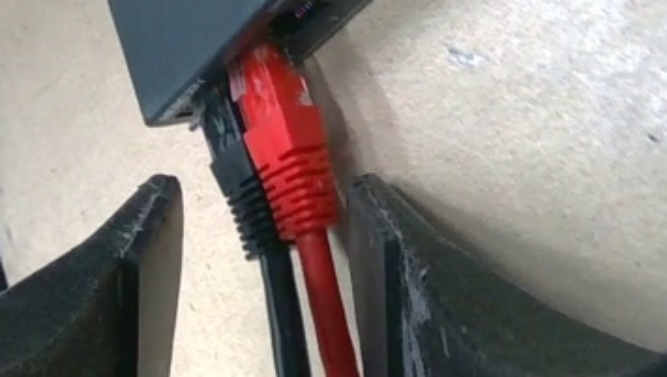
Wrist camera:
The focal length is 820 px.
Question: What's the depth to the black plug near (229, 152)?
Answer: Approximately 15.6 cm.

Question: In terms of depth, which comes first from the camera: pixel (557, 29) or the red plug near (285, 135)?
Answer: Pixel (557, 29).

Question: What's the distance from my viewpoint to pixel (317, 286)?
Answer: Approximately 14.9 cm.

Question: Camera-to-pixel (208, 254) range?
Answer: Approximately 20.1 cm.

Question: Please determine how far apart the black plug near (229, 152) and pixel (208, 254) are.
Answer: Approximately 5.2 cm.

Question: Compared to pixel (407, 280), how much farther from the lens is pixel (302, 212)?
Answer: Approximately 5.1 cm.

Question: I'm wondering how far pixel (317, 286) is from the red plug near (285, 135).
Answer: Approximately 2.8 cm.

